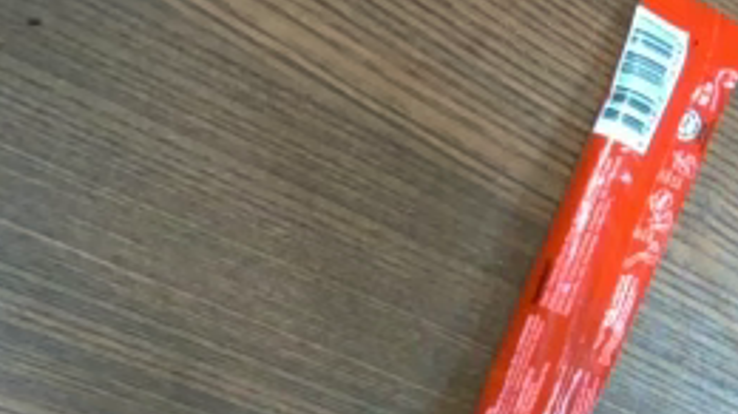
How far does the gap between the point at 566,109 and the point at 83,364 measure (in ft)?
0.411

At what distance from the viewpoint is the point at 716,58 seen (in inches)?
8.88

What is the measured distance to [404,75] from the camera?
0.689 ft

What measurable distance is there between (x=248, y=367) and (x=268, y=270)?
2.3cm

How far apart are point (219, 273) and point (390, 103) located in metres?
0.054

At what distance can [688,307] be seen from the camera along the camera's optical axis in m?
0.239

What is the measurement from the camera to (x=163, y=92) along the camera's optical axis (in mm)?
199

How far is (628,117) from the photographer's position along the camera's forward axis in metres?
0.223

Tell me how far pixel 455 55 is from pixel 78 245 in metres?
0.093

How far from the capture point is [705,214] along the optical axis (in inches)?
9.27

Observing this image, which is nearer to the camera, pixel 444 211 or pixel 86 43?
pixel 86 43

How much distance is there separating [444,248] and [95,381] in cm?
8.4

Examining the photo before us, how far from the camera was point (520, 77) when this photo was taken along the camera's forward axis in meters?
0.217

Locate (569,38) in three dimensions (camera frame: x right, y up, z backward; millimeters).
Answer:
(48, 41, -218)

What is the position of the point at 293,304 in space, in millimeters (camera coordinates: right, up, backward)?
(-17, -22, -214)

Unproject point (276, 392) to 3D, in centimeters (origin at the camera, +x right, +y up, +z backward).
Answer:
(-2.1, -4.3, -21.7)

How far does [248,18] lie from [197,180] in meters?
0.037

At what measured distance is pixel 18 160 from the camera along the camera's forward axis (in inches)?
7.66

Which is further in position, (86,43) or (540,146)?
(540,146)

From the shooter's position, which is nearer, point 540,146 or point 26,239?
point 26,239

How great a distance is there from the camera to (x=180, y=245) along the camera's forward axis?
206 mm
